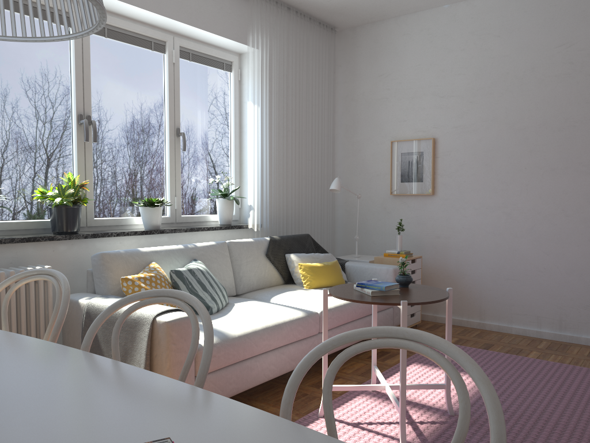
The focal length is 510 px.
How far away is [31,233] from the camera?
3.18 metres

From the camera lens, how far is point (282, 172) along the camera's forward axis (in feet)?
15.1

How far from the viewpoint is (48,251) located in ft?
9.95

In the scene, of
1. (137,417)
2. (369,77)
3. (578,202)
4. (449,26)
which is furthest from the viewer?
(369,77)

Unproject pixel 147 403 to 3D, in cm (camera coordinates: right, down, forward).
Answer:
(-27, 32, 94)

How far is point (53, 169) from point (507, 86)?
143 inches

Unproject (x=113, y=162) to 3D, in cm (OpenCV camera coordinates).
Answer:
(-129, -48, 364)

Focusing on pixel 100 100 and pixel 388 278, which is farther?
pixel 388 278

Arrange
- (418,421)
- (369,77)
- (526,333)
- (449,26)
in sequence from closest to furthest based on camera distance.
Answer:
(418,421) → (526,333) → (449,26) → (369,77)

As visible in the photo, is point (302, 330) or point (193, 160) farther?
point (193, 160)

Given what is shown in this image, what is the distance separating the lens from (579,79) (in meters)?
4.01

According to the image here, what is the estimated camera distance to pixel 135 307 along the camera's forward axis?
1.31 meters

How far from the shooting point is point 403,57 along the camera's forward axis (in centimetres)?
491

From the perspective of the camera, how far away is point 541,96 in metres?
4.18

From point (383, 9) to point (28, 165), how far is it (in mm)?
3355

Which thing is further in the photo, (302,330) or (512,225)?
(512,225)

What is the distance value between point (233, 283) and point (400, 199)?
6.79ft

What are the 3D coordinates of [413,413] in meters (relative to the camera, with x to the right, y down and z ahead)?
(0.64, 0.98, 2.73)

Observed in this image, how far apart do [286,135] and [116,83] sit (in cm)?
156

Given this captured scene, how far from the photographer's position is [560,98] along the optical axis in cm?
410

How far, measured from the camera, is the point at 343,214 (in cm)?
540

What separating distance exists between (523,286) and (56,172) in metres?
3.74

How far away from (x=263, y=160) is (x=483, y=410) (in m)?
2.62
